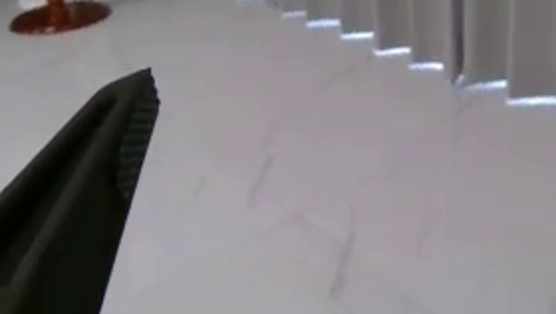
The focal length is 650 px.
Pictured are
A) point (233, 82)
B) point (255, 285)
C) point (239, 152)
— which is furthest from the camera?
point (233, 82)

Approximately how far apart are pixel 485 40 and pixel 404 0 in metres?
0.344

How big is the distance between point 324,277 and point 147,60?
49.18 inches

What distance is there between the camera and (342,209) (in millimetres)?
1386

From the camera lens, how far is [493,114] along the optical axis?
167.2 centimetres

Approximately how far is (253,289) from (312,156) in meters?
0.466

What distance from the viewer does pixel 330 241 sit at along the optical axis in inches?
51.15

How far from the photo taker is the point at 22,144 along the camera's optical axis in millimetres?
1810

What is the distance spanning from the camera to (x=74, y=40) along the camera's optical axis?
2.516 m

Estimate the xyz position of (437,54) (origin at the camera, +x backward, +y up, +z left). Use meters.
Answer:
(-1.947, 0.316, -0.499)

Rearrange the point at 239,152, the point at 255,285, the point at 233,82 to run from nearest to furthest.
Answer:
the point at 255,285 < the point at 239,152 < the point at 233,82

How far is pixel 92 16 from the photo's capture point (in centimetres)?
271.4

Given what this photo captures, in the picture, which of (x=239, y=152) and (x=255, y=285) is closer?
(x=255, y=285)

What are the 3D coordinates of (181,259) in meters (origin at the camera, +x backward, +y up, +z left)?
(-1.304, -0.197, 0.181)

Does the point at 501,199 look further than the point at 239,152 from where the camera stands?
No

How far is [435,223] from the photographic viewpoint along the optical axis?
1.307m

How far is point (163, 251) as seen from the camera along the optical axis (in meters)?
1.336

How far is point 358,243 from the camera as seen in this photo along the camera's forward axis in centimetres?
128.3

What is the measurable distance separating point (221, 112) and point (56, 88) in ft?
2.015

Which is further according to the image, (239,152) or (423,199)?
(239,152)

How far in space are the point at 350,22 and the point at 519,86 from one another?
71.4 centimetres

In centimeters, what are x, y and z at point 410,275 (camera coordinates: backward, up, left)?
(-119.1, -21.8, -24.7)

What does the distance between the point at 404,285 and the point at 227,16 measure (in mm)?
1657
